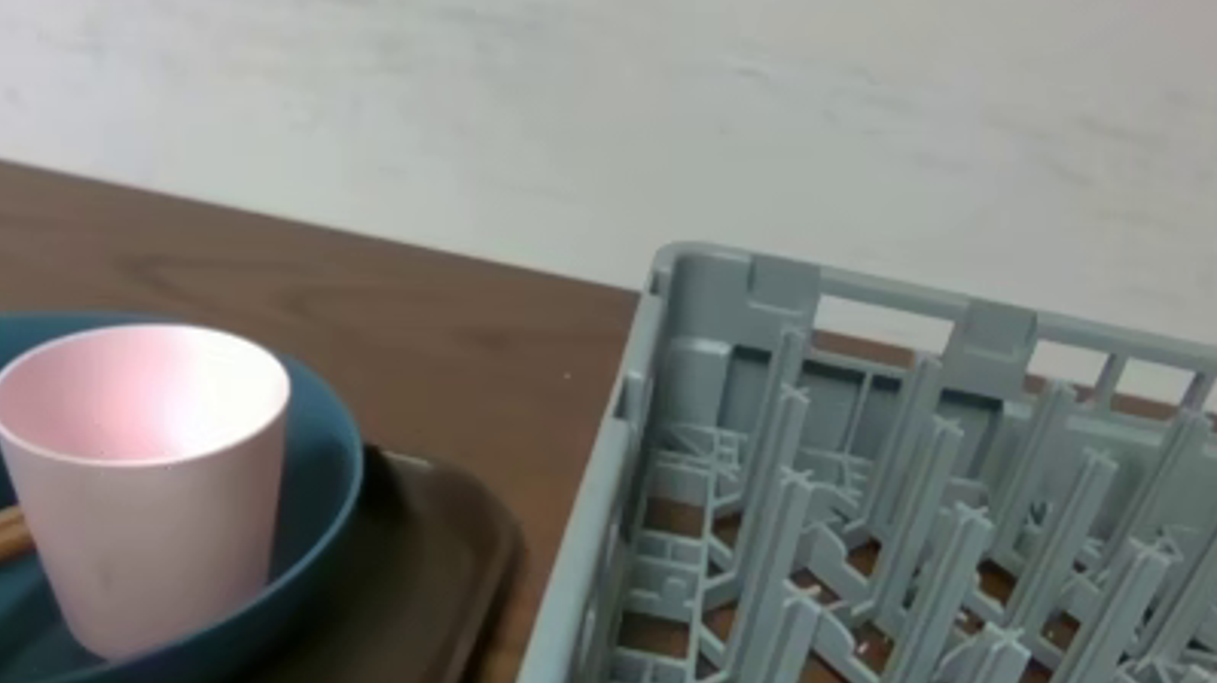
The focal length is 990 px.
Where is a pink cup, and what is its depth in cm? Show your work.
Pixel: (138, 407)
Opposite edges: (114, 326), (217, 620)
Span in pixels = sqrt((217 - 114)**2 + (620 - 326)**2) = 312 px
True span ~ 9.3 cm
Depth = focal length * true span / span in pixels = 990 * 9.3 / 312 = 29.5 cm
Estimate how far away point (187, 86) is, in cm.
57.7
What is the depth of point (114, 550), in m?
0.258
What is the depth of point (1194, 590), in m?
0.358
